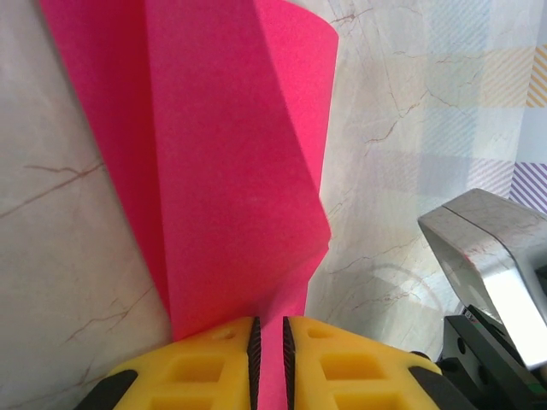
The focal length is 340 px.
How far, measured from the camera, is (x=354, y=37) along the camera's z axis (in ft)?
0.363

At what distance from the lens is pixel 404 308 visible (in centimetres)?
21.1

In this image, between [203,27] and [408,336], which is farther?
[408,336]

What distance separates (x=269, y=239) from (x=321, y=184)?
31 mm

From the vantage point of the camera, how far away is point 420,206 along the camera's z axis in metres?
0.197

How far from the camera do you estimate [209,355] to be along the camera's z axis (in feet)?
0.228

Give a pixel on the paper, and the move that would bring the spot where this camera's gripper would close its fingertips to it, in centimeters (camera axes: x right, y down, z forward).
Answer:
[232, 171], offset (-0.9, -4.3, -1.4)

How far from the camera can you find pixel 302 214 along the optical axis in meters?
0.103

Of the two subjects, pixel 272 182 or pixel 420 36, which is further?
pixel 420 36

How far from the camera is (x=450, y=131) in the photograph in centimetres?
21.5

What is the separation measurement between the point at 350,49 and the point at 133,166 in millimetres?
84

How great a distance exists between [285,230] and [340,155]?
3.8cm

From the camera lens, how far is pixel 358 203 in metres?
0.135

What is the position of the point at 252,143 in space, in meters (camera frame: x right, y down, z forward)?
(-0.004, -0.015, 0.082)

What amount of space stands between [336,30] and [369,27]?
0.023 meters

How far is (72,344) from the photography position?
6.0 centimetres

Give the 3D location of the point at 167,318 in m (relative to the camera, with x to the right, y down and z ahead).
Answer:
(-0.023, 0.025, 0.076)

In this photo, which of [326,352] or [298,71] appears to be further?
[298,71]
